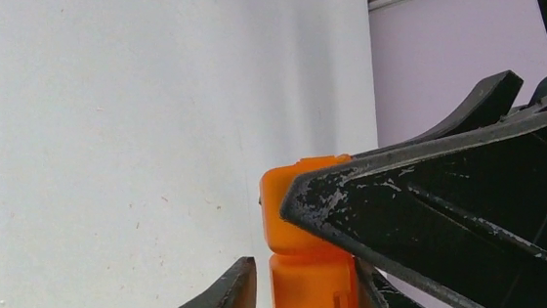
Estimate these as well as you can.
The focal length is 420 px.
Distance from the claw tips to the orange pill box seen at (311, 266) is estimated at 2.0 cm.
